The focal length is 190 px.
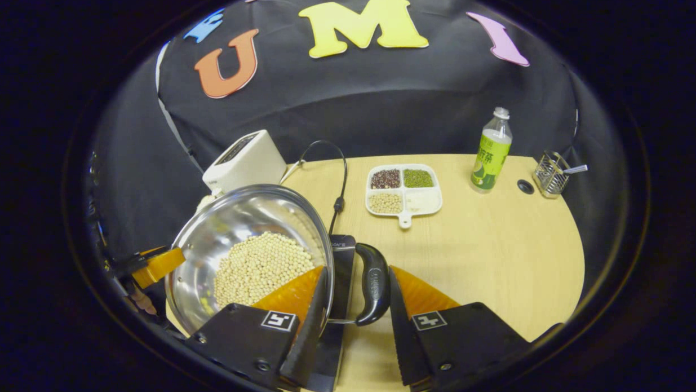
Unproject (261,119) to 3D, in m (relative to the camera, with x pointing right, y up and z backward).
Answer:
(-0.308, 0.307, -0.541)

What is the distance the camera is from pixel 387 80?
422mm

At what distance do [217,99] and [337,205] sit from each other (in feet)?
2.056

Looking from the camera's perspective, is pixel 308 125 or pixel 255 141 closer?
pixel 255 141

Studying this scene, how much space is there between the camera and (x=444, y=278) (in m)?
0.229

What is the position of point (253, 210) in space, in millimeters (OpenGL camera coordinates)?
(-140, -24, -243)

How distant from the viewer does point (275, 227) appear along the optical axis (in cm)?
24.0

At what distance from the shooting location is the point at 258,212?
0.243 metres

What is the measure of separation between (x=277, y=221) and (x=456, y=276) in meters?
0.290

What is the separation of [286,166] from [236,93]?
370mm

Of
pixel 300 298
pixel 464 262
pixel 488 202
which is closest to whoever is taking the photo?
pixel 300 298

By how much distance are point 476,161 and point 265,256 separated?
0.433 meters

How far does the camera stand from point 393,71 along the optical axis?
39.7 centimetres

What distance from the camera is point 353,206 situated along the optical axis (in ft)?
1.268

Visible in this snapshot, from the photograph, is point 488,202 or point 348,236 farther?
point 488,202

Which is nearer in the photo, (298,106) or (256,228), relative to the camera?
(256,228)

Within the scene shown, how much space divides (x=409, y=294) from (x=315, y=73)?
2.012 feet

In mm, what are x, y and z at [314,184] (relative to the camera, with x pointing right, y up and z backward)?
(-89, 35, -470)

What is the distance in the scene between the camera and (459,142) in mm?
521

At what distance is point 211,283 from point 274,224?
6.07 inches

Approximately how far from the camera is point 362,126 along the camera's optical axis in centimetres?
54.6

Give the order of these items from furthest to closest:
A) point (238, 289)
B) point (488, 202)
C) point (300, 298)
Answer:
point (488, 202) → point (238, 289) → point (300, 298)

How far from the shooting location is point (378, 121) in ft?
1.721
